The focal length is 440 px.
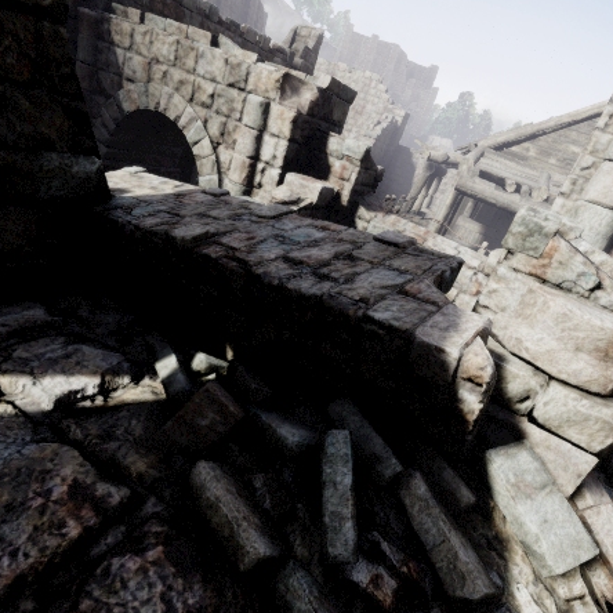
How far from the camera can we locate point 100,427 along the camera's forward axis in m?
2.93

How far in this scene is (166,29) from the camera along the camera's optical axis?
30.2 feet

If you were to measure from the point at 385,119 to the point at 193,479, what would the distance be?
3144 cm

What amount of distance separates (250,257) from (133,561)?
2.15 meters

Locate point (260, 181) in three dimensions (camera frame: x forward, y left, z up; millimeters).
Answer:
(8772, 873, 2329)

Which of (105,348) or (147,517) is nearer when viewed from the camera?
(147,517)

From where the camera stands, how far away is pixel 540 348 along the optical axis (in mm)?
2745

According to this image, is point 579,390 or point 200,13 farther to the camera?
point 200,13

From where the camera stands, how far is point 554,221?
9.76 feet

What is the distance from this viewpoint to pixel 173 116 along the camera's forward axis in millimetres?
9347

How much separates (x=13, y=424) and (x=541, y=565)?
325 centimetres

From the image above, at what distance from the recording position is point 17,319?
3.81m

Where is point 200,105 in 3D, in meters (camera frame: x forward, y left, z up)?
(9.10, 2.04, 3.83)

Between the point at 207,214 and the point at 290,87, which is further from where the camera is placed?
the point at 290,87

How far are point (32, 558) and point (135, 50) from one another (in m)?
10.1

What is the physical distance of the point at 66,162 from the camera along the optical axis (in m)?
4.12

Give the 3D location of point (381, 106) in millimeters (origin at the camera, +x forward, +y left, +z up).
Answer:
(31572, -5142, 13315)

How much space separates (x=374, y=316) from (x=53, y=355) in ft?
8.44

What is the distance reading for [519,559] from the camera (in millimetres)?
2308

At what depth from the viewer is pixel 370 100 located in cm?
3177

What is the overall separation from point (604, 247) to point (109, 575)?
7658 mm

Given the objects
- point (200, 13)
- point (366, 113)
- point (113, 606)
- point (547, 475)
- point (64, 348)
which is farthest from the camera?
point (366, 113)

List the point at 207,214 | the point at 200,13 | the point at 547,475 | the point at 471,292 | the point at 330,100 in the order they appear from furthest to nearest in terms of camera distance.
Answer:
the point at 200,13 > the point at 330,100 > the point at 471,292 > the point at 207,214 > the point at 547,475
